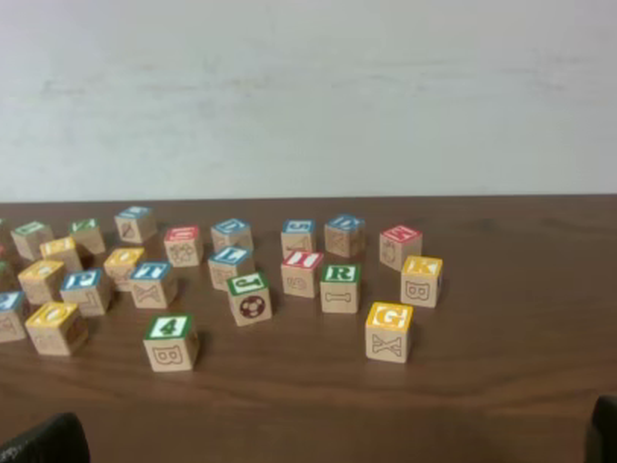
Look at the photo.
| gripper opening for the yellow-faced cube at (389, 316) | 3.1 centimetres |
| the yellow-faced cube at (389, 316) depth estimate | 35.3 centimetres |
